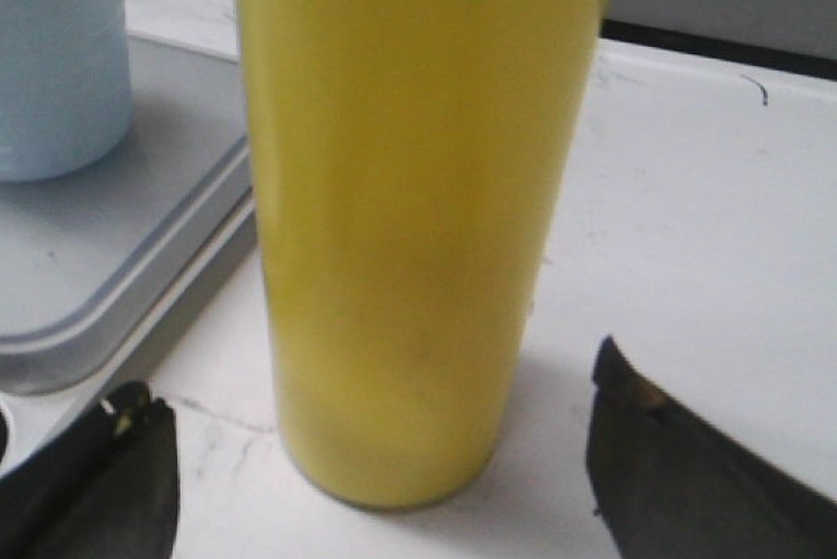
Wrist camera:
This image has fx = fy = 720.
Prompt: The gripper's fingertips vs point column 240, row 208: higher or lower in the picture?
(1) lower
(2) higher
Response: (1) lower

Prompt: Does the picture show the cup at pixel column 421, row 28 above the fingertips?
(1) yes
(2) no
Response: (1) yes

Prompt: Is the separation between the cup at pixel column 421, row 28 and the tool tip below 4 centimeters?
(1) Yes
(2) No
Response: (2) No

